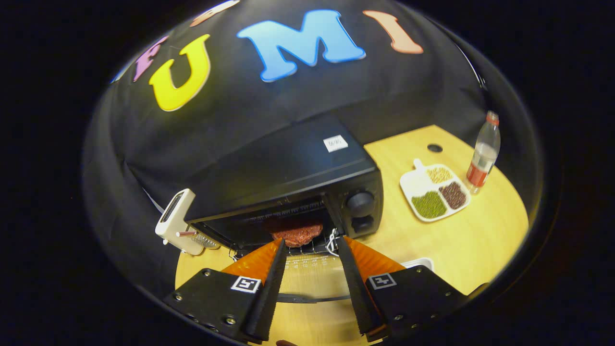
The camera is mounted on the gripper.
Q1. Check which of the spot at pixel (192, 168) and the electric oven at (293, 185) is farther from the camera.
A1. spot at pixel (192, 168)

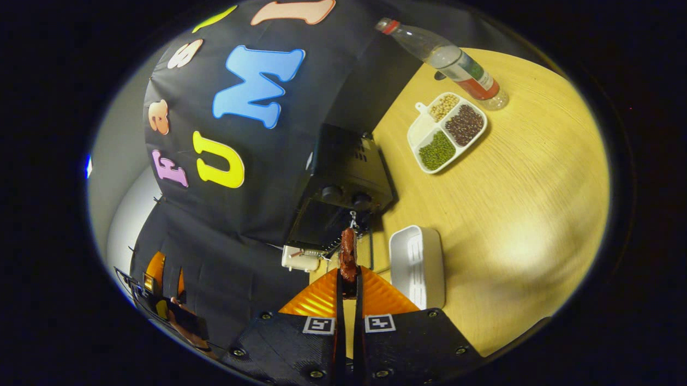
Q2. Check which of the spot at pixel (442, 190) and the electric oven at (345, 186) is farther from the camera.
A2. electric oven at (345, 186)

